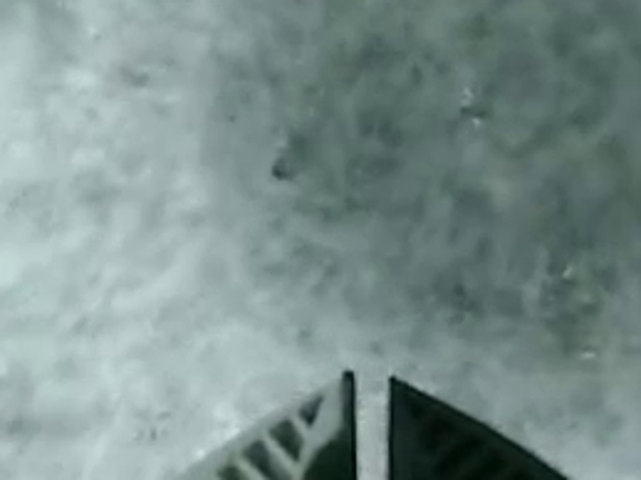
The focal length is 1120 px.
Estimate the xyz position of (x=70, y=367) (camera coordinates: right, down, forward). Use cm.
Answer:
(-2.8, 1.4, 13.1)

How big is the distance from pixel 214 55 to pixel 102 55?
1.3cm

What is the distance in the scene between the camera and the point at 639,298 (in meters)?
0.11

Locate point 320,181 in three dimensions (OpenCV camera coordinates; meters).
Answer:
(0.000, -0.006, 0.116)

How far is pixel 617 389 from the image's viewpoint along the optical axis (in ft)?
0.37

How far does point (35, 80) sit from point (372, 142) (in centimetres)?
3.7

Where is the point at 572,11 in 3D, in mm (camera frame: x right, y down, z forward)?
(24, -22, 105)

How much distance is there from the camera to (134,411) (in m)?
0.13

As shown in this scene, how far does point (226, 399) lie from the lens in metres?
0.12

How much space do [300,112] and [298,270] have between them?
17mm

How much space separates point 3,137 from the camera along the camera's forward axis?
0.13 metres

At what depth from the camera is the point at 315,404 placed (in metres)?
0.12

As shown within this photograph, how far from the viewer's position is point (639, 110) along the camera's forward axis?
0.11m

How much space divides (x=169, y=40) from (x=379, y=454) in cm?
4.9

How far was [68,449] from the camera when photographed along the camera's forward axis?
0.13m

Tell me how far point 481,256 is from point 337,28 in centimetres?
2.7

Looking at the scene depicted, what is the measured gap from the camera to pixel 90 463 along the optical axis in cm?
13.4

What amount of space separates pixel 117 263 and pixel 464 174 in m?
0.04
